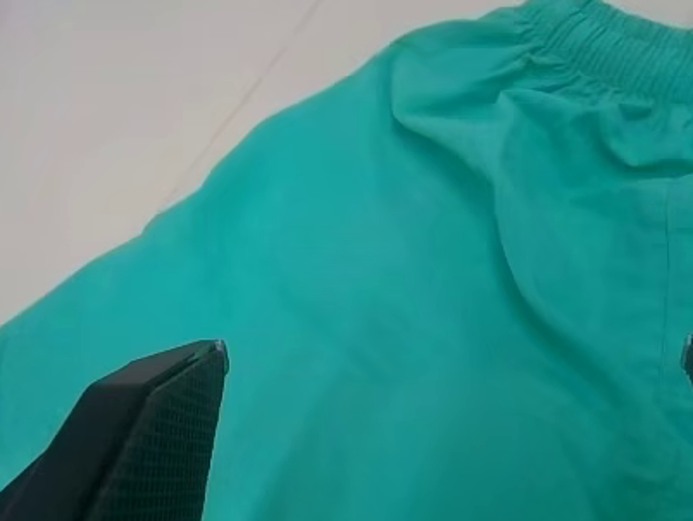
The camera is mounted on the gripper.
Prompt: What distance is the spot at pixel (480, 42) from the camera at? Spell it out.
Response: Two hundred sixty-nine millimetres.

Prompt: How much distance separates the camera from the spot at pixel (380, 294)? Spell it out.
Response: Two hundred seven millimetres.

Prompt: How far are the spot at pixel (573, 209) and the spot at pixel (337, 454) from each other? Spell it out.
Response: One hundred one millimetres.

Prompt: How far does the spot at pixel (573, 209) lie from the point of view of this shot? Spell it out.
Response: Two hundred three millimetres.

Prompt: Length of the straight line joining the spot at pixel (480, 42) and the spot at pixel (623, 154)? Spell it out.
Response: Eighty-seven millimetres.

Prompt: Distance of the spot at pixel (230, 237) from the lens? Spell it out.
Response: Two hundred fifty millimetres.

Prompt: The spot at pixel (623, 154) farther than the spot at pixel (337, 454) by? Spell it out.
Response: Thirty-one millimetres.

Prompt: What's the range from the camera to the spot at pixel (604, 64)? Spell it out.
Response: Two hundred thirty-seven millimetres.

